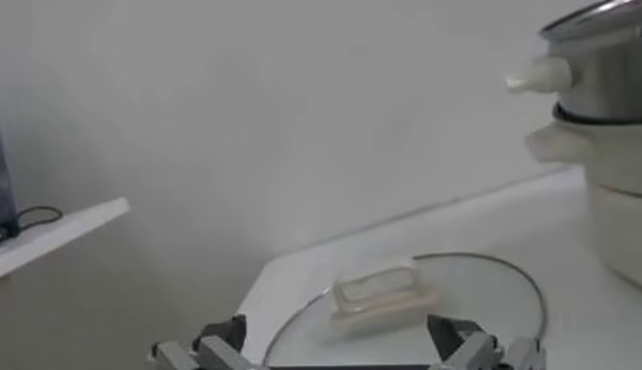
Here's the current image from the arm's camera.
(1) Check if the point at (374, 293) is closer to camera than the point at (274, 119). Yes or no?
Solution: yes
(2) what depth is the point at (253, 158) at
Report lengths in meters. Digits only.
Solution: 0.767
(3) Please report the distance between the lens and the point at (458, 250). Report lengths in meters. Digits only.
Solution: 0.566
